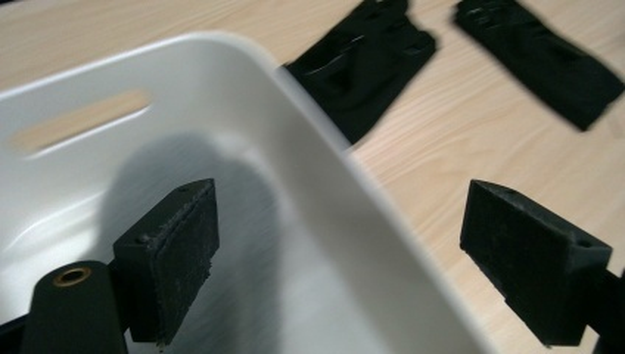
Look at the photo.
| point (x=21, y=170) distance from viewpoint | 0.18 m |
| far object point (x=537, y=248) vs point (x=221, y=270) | point (x=221, y=270) |
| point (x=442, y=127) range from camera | 0.29 m |
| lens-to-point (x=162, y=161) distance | 0.24 m |
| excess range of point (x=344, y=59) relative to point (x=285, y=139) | 0.08 m |
